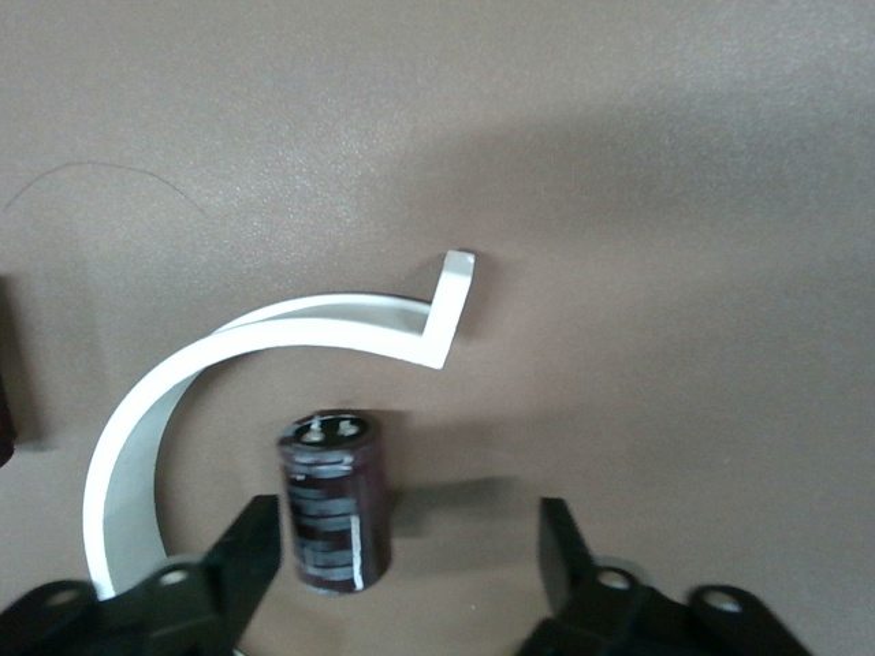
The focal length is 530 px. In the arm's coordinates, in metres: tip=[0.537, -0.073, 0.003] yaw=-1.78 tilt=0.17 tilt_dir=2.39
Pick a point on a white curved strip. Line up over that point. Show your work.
White curved strip: at (402, 328)
Where the gripper would land: (413, 515)
Offset right in the picture ≈ 0.003 m
Offset up in the picture ≈ 0.068 m
Picture right, in the arm's axes = (cos(yaw), sin(yaw)) = (cos(-1.78), sin(-1.78)) = (-0.208, -0.978)
Picture up, in the arm's axes = (-sin(yaw), cos(yaw)) = (0.978, -0.208)
Move = offset right × picture right + offset up × picture up = 0.003 × (-0.208, -0.978) + 0.068 × (0.978, -0.208) = (0.066, -0.017) m
Goal = tip + move = (0.537, -0.073) + (0.066, -0.017) = (0.603, -0.090) m
Length of the move = √(0.066² + (-0.017)²) = 0.068 m
Already lined up (within 0.02 m)? 0.068 ≥ 0.02, so no
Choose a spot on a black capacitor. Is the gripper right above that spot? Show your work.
Black capacitor: at (332, 447)
Where the gripper would land: (413, 515)
Offset right in the picture ≈ -0.014 m
Offset up in the picture ≈ 0.039 m
Picture right, in the arm's axes = (cos(yaw), sin(yaw)) = (cos(-1.78), sin(-1.78)) = (-0.208, -0.978)
Picture up, in the arm's axes = (-sin(yaw), cos(yaw)) = (0.978, -0.208)
Move = offset right × picture right + offset up × picture up = -0.014 × (-0.208, -0.978) + 0.039 × (0.978, -0.208) = (0.041, 0.006) m
Goal = tip + move = (0.537, -0.073) + (0.041, 0.006) = (0.578, -0.067) m
Length of the move = √(0.041² + 0.006²) = 0.041 m
Lined up (within 0.02 m)? 0.041 ≥ 0.02, so no
